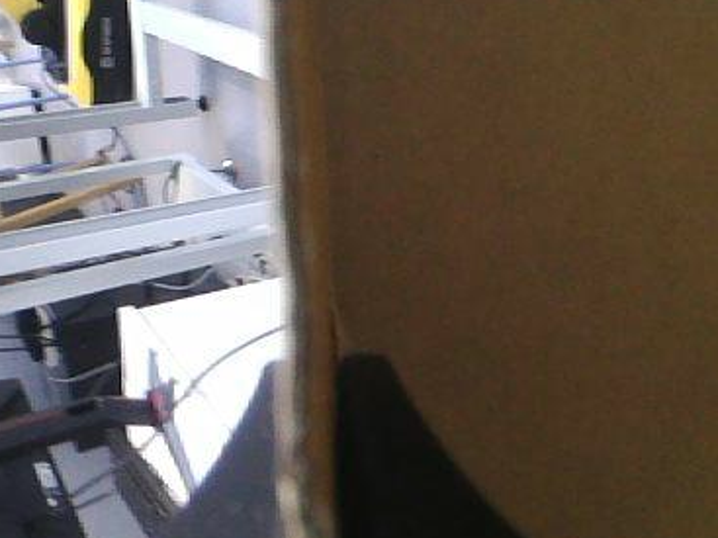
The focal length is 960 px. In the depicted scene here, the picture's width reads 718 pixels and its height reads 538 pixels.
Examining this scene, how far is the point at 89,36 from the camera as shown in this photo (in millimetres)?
2722

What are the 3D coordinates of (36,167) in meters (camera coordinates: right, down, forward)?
(-0.938, -0.295, 2.769)

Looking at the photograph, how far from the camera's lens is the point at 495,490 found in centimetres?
17.2

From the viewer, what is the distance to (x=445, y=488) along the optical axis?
8.8 centimetres

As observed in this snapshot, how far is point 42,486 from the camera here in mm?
1263

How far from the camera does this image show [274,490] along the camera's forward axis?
87 mm

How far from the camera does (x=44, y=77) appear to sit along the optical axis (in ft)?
9.915

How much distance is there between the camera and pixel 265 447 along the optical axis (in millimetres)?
95

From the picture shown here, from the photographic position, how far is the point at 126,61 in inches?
109.92

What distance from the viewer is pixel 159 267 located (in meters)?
1.804
